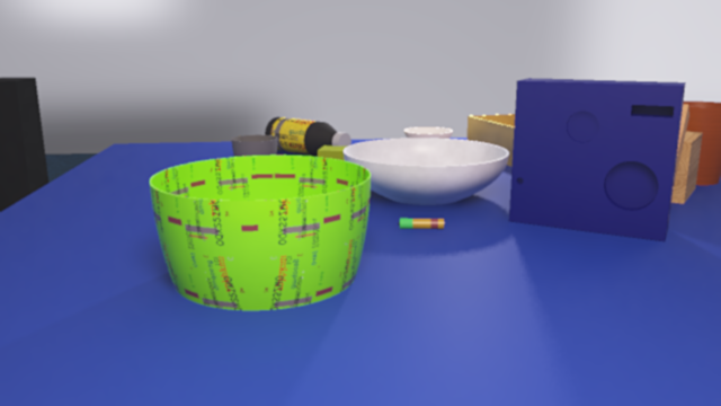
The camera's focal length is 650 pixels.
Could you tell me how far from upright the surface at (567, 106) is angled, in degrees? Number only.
0
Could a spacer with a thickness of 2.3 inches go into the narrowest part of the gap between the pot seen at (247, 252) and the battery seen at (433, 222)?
Yes
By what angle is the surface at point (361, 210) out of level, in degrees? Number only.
85
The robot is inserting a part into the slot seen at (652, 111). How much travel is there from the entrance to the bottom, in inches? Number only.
0.7
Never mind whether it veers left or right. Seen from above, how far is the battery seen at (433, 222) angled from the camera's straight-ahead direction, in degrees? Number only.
88
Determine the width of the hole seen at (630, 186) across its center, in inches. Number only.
1.9
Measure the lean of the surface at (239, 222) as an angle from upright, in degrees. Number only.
3
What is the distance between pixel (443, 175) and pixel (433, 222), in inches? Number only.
2.5
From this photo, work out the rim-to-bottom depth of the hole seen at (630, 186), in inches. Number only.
0.4
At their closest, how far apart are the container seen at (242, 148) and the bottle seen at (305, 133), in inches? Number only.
1.2
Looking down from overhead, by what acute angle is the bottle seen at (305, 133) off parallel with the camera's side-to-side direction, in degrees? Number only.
40
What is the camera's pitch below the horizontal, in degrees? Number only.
14
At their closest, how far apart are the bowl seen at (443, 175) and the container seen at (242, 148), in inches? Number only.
8.0
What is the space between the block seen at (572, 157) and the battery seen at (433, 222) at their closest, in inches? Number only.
2.9
